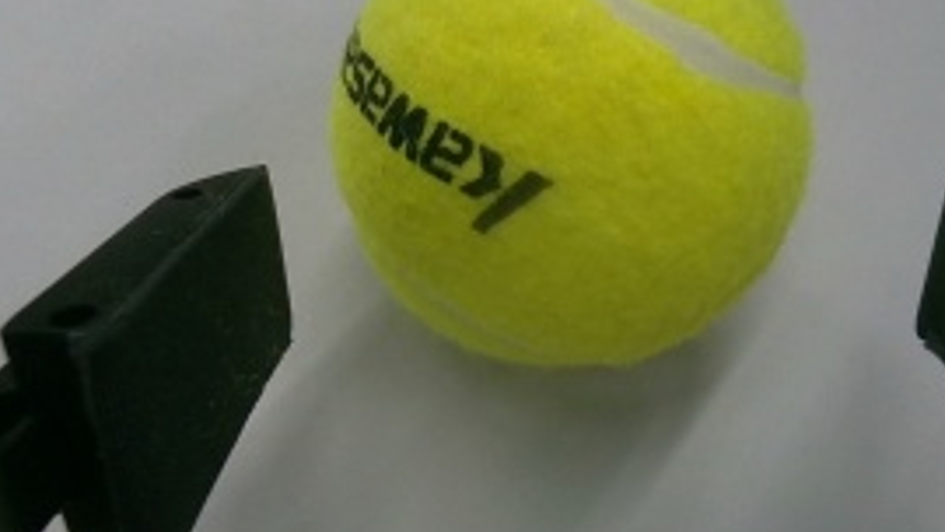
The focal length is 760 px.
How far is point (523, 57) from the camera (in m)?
0.08
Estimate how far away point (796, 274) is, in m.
0.14
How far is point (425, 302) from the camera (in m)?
0.10
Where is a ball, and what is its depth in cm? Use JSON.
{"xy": [572, 117], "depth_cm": 7.9}
